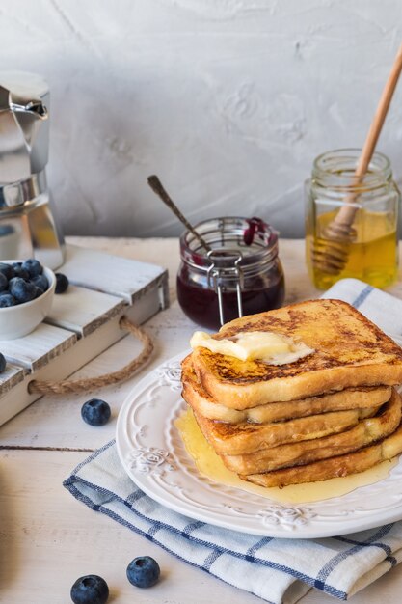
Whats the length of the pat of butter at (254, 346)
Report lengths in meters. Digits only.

0.071

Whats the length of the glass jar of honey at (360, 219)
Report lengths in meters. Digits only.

0.092

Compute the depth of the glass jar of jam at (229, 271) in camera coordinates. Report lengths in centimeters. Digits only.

87.7

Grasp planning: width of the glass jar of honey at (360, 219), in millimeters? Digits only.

66

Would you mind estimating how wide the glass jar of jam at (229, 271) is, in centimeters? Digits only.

7.7

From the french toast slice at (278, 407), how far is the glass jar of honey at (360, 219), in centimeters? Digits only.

25.4

